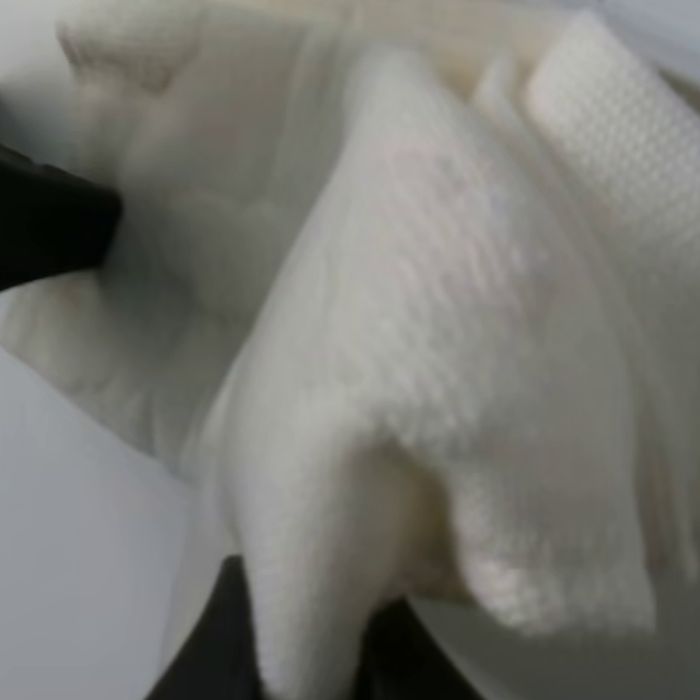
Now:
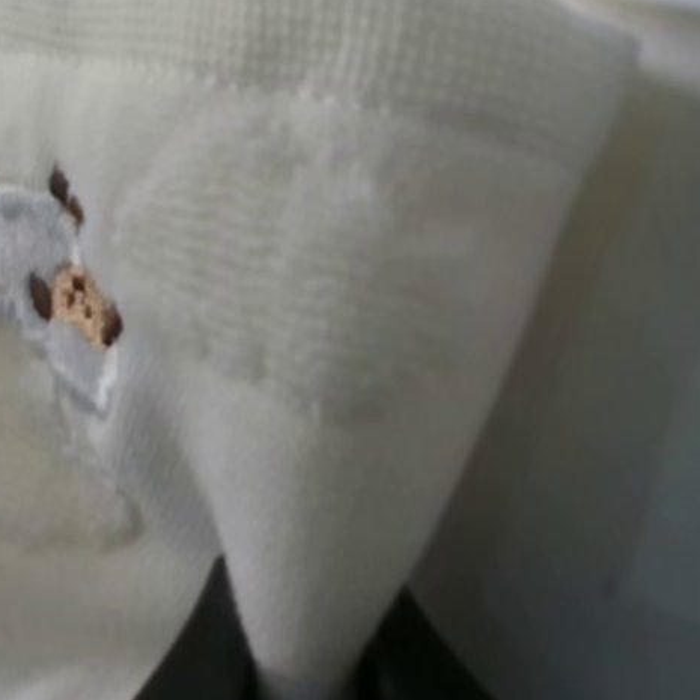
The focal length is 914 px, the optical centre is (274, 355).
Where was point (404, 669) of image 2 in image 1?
on the gripper
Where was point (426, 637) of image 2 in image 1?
on the gripper
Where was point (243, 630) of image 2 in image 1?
on the gripper
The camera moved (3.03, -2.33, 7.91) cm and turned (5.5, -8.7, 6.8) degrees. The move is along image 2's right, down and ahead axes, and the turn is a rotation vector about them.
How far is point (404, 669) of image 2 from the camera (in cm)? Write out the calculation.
Same point in image 1: it moves with the camera, so can't triangulate
Depth by eye ≈ 8.9 cm
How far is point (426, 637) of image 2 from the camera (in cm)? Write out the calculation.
Same point in image 1: it moves with the camera, so can't triangulate
Depth by eye ≈ 9.5 cm
